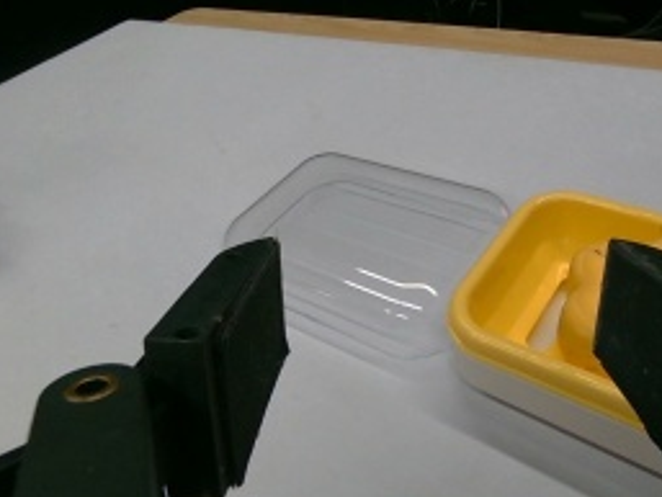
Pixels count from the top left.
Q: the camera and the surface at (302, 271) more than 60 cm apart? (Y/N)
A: N
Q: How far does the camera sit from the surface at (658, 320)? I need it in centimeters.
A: That's 7.8 cm.
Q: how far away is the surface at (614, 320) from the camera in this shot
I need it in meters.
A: Somewhere near 0.090 m.
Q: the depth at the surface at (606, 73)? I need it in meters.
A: It's about 0.364 m away.
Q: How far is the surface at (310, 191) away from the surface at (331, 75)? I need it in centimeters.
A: I'd say 15.3 cm.
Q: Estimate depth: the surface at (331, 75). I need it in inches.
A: Looks like 17.7 in.
